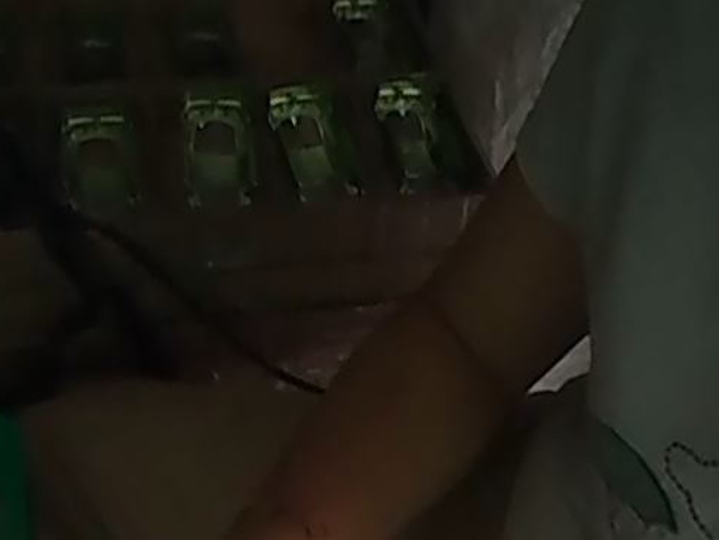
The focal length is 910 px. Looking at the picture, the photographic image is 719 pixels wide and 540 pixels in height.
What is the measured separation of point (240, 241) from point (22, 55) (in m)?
0.254

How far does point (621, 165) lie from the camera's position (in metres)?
0.307

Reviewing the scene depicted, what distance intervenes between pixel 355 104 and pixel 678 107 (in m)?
0.445

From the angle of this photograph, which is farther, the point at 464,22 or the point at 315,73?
the point at 464,22

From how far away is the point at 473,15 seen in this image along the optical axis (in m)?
0.892

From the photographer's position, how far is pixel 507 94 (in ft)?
2.859

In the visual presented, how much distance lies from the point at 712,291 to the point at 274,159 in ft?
1.437

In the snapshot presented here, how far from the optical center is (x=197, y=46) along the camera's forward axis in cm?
73.6

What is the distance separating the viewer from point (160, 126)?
0.676m

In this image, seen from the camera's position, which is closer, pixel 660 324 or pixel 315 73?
pixel 660 324

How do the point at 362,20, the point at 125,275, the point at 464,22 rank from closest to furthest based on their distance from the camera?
the point at 125,275, the point at 362,20, the point at 464,22

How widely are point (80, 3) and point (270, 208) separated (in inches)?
10.95

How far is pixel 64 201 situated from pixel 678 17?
44.5 cm

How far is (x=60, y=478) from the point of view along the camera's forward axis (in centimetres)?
67.6

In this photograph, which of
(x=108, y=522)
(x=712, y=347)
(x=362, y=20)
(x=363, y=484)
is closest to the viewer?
(x=712, y=347)

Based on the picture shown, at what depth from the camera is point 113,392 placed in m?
0.658

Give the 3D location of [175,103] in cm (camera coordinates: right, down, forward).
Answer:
(-14.0, -12.7, 69.2)

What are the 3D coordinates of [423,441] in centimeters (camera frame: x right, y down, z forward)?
(2.7, 7.3, 39.3)

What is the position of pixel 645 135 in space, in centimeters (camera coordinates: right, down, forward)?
(9.1, -4.3, 29.5)

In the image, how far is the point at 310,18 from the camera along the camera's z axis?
2.583ft

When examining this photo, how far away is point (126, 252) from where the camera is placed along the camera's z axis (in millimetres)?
609

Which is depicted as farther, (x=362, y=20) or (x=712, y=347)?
(x=362, y=20)

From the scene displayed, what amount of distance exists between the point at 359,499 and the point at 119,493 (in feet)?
1.272
